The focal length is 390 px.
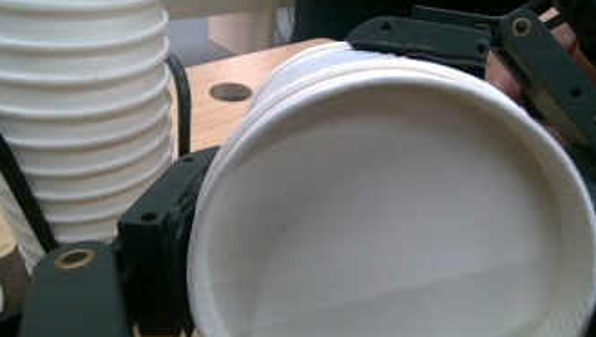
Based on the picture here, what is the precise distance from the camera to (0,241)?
262 mm

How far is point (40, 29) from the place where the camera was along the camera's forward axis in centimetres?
14.1

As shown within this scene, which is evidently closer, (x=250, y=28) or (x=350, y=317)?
(x=350, y=317)

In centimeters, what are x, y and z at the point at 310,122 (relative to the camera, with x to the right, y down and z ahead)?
(0.2, -0.7, 6.4)

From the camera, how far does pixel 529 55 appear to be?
102mm

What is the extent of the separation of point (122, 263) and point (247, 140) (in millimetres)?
35

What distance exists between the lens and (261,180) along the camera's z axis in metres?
0.067

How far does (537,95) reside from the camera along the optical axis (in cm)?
10.9

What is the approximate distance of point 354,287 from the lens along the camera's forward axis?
0.072 meters

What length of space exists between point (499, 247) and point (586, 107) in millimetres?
61

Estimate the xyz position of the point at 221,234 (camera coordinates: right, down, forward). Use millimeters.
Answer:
(-13, 12, 70)

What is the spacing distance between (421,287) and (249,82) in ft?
1.474

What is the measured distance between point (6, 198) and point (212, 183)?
0.562ft

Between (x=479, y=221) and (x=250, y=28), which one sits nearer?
(x=479, y=221)

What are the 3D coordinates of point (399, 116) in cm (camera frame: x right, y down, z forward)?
(1.7, -0.8, 6.3)

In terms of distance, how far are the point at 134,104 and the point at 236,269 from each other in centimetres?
12.8

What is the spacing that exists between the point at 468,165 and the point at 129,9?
0.472ft

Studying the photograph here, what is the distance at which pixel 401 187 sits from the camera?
68mm

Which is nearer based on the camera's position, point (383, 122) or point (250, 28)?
point (383, 122)

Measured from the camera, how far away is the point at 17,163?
0.548 ft

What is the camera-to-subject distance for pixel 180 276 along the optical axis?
2.99 inches
